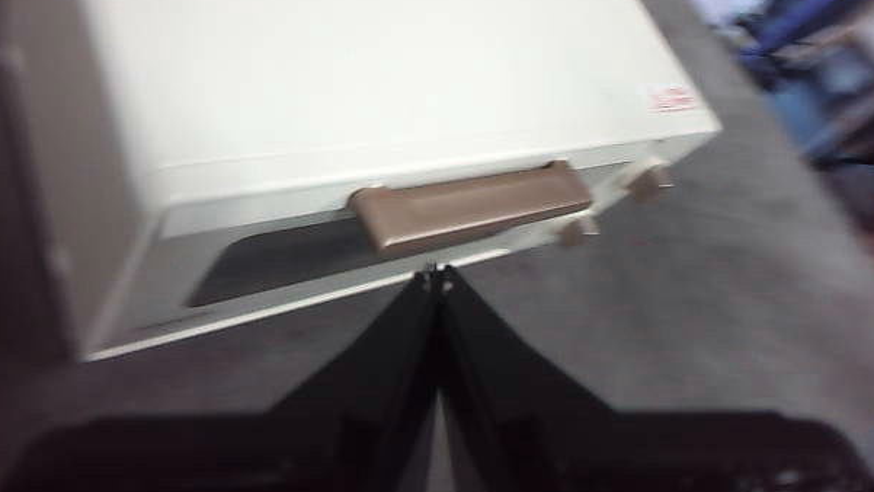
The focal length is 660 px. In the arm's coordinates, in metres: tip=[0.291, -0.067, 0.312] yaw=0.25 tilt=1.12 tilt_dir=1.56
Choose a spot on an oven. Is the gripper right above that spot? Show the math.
Oven: at (368, 53)
Spot straight below the gripper: (285, 450)
Gap right in the picture ≈ 0.012 m
Gap up in the picture ≈ 0.168 m
Picture right, in the arm's axes = (cos(yaw), sin(yaw)) = (cos(0.25), sin(0.25)) = (0.969, 0.247)
Picture up, in the arm's axes = (-sin(yaw), cos(yaw)) = (-0.247, 0.969)
Move = gap right × picture right + gap up × picture up = 0.012 × (0.969, 0.247) + 0.168 × (-0.247, 0.969) = (-0.030, 0.166) m
Goal = tip + move = (0.291, -0.067) + (-0.030, 0.166) = (0.261, 0.099) m
Distance to move = √((-0.030)² + 0.166²) = 0.169 m
Lined up (within 0.02 m)? 0.169 ≥ 0.02, so no
